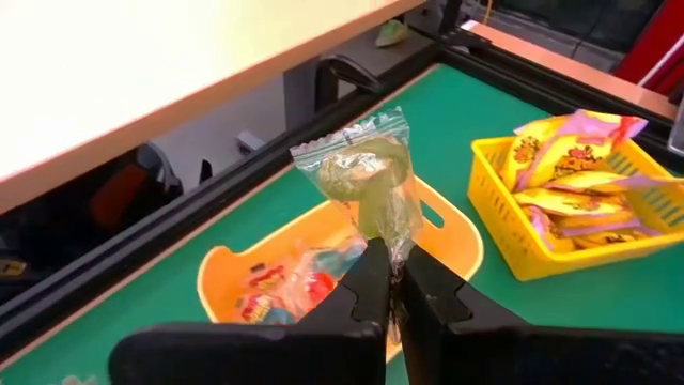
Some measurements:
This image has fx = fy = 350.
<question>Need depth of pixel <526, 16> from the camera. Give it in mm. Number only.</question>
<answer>2557</answer>
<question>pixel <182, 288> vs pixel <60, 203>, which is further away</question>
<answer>pixel <60, 203></answer>
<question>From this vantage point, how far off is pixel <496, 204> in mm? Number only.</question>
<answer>262</answer>
